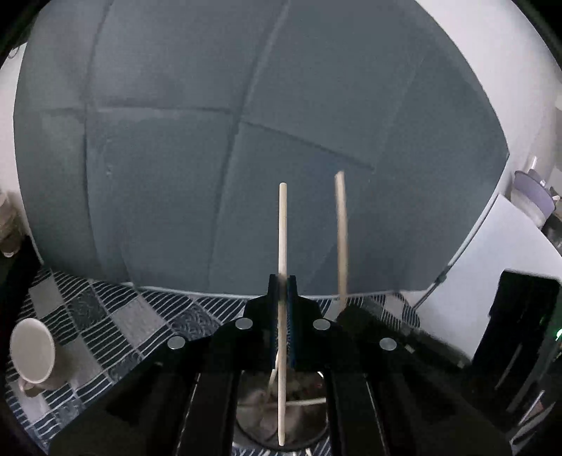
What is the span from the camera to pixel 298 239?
348 mm

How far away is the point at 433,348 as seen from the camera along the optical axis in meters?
0.117

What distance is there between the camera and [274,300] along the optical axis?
99mm

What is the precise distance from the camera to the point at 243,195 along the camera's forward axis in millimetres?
276

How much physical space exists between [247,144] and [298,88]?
8.9cm

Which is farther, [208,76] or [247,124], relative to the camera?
[247,124]

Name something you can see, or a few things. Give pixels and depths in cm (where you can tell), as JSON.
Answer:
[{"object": "pale chopstick", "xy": [282, 228]}, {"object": "white mug", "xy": [31, 354]}, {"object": "patterned tablecloth", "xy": [105, 326], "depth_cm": 24.4}, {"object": "metal holder", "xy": [309, 435]}]

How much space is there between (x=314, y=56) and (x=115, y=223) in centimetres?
34.3

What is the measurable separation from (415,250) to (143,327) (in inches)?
24.45

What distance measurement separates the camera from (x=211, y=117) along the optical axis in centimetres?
20.6

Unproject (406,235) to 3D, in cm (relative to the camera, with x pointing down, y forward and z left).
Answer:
(1.4, 42.5, -28.6)

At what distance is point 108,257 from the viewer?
280 millimetres

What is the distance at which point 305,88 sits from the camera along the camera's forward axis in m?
0.209

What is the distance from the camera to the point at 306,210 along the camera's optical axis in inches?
12.40

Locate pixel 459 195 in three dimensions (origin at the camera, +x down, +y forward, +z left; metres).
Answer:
(-0.085, 0.407, -0.462)

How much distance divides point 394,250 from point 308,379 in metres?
0.366

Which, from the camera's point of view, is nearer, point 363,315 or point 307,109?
point 363,315

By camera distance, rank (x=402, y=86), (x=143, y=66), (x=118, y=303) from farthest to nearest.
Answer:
(x=118, y=303)
(x=402, y=86)
(x=143, y=66)
